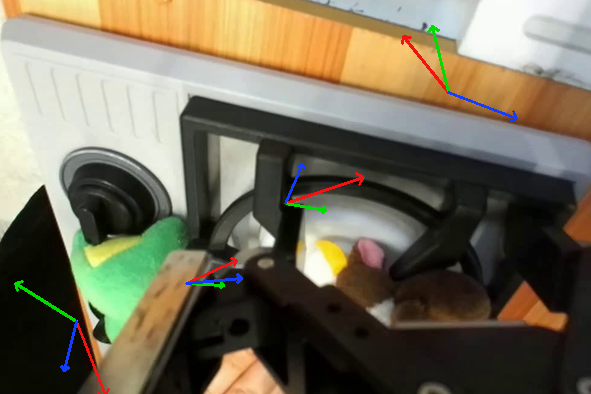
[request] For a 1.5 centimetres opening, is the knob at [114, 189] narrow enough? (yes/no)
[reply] no
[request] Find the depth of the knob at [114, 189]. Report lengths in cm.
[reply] 18.2 centimetres
